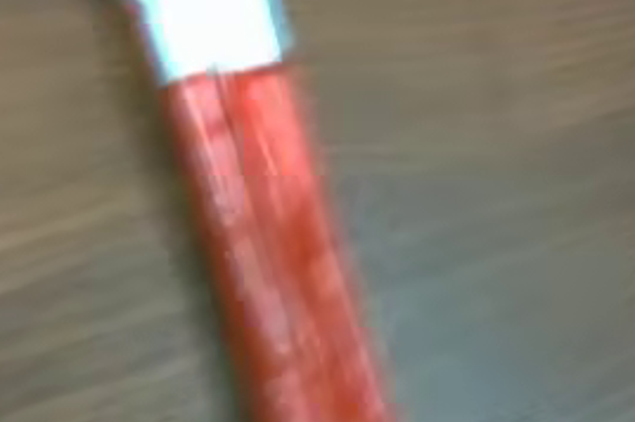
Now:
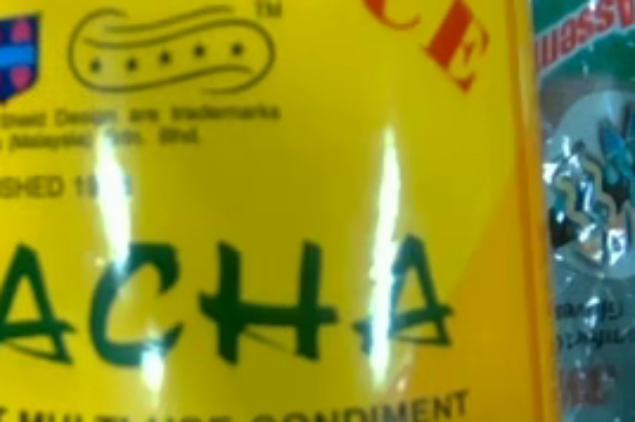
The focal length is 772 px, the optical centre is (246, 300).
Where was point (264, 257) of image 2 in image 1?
out of view
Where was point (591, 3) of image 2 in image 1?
out of view
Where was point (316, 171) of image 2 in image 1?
out of view
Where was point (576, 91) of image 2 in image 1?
out of view
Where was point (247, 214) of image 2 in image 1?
out of view
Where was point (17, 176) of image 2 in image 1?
out of view
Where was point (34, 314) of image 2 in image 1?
out of view
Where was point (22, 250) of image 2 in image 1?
out of view
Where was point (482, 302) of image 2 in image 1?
out of view
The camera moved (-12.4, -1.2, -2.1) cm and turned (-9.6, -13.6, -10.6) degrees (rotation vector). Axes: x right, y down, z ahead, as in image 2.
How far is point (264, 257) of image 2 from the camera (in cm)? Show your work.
Same point in image 1: out of view, so can't triangulate
Estimated depth ~ 5.5 cm
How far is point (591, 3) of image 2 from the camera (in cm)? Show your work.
Same point in image 1: out of view, so can't triangulate
Estimated depth ~ 12.5 cm
